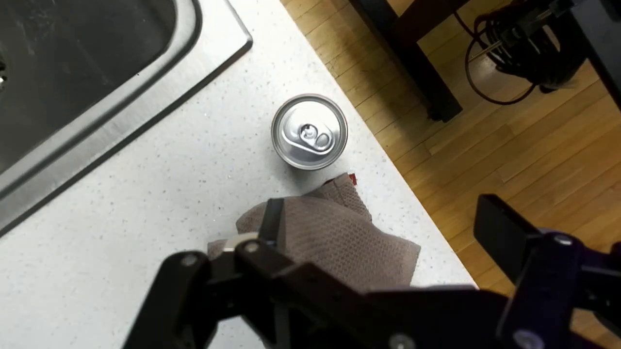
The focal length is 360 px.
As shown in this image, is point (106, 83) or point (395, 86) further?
point (395, 86)

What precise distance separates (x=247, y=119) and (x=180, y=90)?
6.9cm

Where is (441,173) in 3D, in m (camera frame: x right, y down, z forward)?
(0.435, -0.004, 1.207)

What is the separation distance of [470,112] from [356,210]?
3.255 feet

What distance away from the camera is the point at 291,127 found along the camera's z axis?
28.7cm

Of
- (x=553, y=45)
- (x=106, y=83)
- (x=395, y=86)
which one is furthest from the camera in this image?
(x=395, y=86)

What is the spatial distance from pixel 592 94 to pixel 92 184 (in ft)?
4.757

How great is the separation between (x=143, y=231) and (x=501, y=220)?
1.097 feet

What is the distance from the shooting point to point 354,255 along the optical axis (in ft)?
1.068

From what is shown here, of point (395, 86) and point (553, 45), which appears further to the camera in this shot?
point (395, 86)

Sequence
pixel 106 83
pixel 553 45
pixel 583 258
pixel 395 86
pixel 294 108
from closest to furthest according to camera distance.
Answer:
pixel 583 258
pixel 294 108
pixel 106 83
pixel 553 45
pixel 395 86

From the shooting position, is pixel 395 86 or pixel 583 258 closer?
pixel 583 258

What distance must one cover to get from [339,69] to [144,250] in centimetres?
94.5

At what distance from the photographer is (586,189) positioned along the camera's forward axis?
1.218 meters

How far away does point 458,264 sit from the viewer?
377 millimetres

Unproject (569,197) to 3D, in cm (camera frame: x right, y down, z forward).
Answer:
(87.7, 7.6, 121.9)

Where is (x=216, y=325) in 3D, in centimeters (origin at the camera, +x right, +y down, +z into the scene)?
(-3.2, 4.9, 11.7)

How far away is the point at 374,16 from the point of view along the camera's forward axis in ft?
3.597

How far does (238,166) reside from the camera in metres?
0.359

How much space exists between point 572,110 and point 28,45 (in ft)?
4.680

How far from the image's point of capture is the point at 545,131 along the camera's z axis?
119.7cm

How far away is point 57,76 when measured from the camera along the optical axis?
1.119 feet

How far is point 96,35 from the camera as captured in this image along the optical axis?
0.339m
